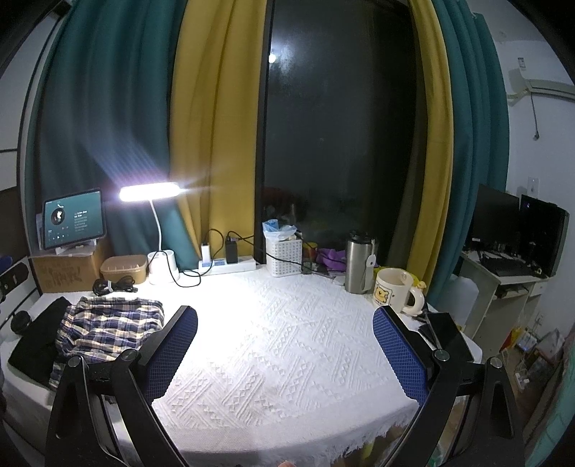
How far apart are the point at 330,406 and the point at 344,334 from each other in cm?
18.3

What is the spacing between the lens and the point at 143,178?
0.506 m

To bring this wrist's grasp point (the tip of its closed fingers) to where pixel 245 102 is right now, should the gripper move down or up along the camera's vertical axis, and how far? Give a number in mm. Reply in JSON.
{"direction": "up", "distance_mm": 443}

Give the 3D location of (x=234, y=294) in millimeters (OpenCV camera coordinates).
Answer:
(-141, 131, 589)

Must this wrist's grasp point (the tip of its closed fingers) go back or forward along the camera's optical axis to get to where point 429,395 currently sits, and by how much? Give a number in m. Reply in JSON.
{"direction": "back", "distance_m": 0.083}

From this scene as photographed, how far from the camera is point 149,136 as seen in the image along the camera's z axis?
460 mm

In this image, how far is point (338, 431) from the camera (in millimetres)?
230

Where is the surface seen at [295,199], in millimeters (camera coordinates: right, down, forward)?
(36, -163, 754)

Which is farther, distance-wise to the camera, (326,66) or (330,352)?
(326,66)

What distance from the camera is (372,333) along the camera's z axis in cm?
43.2

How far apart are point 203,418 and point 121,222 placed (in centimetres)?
64.1

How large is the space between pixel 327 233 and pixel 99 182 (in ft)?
2.767

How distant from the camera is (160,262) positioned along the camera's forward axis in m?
0.622

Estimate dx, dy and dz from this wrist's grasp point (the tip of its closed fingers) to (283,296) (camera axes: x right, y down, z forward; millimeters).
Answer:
(-6, 100, 457)

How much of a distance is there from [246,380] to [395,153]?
925 millimetres

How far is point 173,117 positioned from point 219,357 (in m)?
0.584

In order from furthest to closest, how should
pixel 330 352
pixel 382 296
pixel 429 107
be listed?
pixel 429 107
pixel 382 296
pixel 330 352

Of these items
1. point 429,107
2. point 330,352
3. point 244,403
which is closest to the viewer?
point 244,403

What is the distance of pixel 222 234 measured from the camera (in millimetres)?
713

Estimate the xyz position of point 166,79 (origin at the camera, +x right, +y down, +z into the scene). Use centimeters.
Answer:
(-31.9, -45.0, 40.3)

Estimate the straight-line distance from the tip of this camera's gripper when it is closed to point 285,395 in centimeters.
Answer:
26.4

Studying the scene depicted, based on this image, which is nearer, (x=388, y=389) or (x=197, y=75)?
(x=388, y=389)

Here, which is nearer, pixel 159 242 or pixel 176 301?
pixel 176 301

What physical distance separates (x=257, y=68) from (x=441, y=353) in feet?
2.261

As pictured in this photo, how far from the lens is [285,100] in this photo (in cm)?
63.2

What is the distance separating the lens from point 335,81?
2.106 feet

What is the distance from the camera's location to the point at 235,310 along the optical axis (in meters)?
0.518
